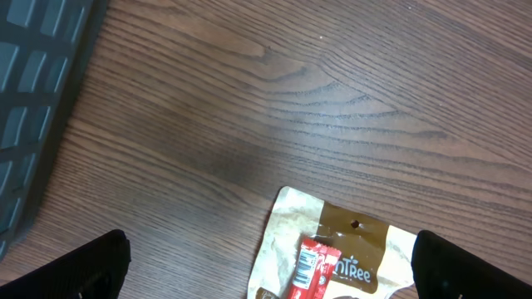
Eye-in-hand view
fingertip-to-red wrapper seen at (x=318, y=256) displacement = 4 cm to the right / 11 cm down / 9 cm forward.
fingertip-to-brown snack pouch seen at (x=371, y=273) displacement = 10 cm to the right / 14 cm down / 10 cm forward.
